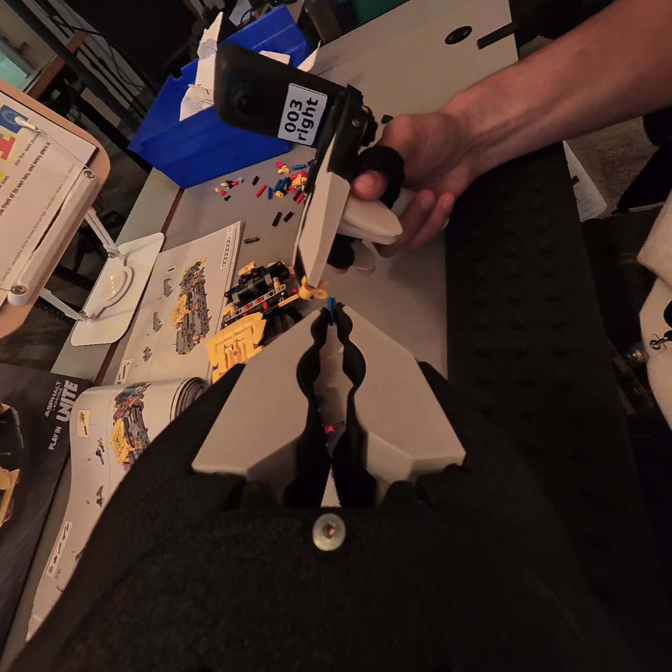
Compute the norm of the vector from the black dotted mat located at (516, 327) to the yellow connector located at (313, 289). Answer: roughly 15.5 centimetres
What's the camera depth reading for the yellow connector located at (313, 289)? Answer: roughly 15.5 centimetres
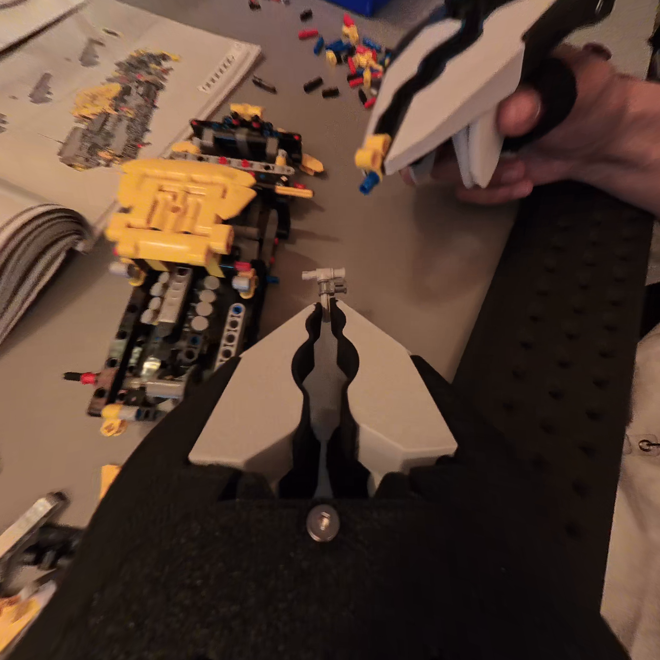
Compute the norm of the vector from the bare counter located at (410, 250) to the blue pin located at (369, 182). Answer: roughly 11.2 centimetres
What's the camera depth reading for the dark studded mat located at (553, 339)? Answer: roughly 17.8 centimetres
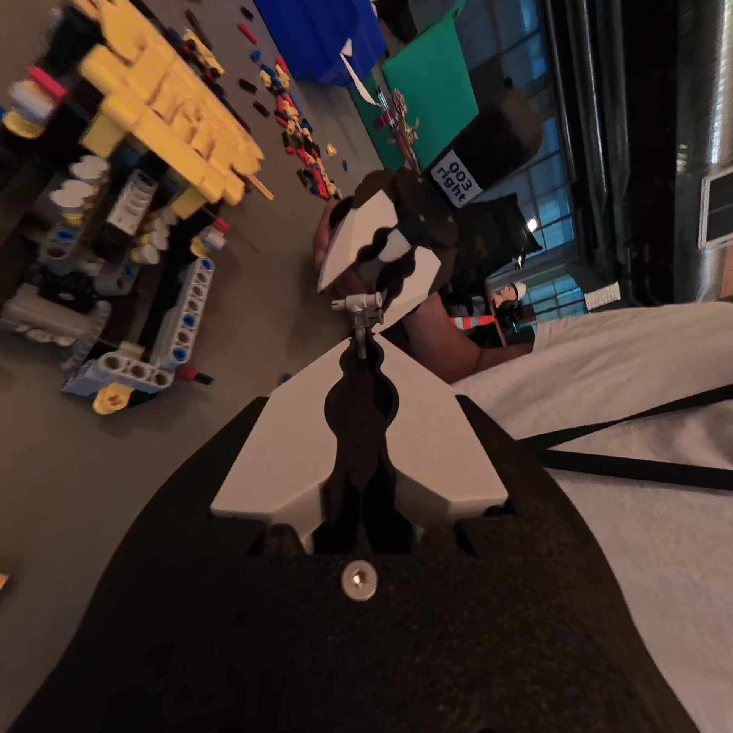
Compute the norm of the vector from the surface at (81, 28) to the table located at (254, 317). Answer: roughly 14.5 centimetres
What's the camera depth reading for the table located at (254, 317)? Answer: roughly 21.7 centimetres
